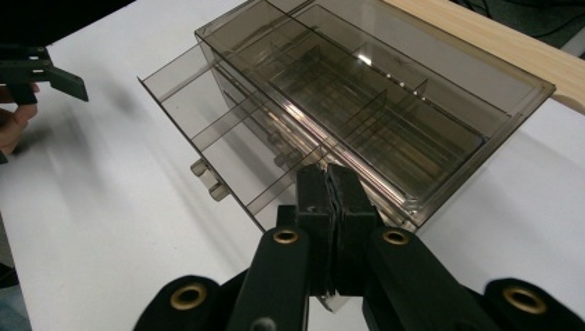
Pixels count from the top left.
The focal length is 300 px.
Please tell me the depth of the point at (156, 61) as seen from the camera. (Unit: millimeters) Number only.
405
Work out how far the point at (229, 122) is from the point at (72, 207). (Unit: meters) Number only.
0.209
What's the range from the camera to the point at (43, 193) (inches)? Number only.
12.7
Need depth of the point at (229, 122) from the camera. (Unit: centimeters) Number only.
23.7
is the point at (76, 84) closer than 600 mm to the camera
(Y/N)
Y
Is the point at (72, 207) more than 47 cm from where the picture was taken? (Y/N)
N
